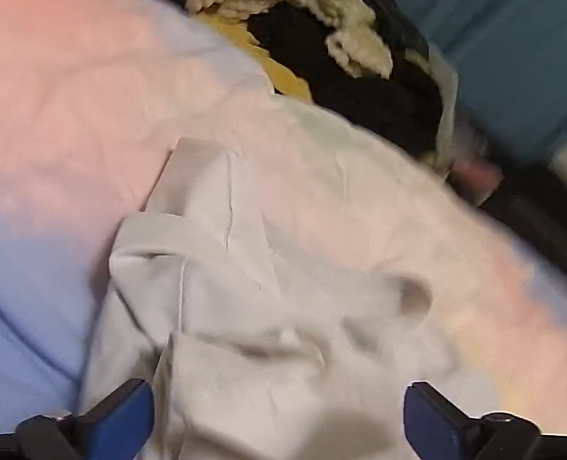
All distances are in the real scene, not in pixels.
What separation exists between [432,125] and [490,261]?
705 millimetres

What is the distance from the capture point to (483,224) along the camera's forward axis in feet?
2.45

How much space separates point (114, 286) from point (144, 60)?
23.6cm

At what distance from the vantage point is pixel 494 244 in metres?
0.72

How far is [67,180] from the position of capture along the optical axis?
0.27m

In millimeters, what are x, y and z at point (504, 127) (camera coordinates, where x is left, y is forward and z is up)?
(-826, 1857, 392)

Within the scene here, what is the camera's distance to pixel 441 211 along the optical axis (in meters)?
0.65

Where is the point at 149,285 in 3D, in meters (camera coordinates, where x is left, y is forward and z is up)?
(0.057, 0.222, -0.023)

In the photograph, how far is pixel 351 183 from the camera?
53.4 cm

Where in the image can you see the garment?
(255,327)

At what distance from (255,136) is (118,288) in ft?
0.84

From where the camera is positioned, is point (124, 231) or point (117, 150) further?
point (117, 150)

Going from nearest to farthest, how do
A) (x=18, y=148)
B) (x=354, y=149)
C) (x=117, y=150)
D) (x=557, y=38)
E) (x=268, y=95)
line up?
1. (x=18, y=148)
2. (x=117, y=150)
3. (x=268, y=95)
4. (x=354, y=149)
5. (x=557, y=38)

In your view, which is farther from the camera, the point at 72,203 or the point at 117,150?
the point at 117,150

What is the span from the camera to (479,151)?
5.402ft

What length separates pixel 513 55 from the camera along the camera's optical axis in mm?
1645

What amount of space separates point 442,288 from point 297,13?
88.1cm

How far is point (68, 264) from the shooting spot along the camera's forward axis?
0.762ft
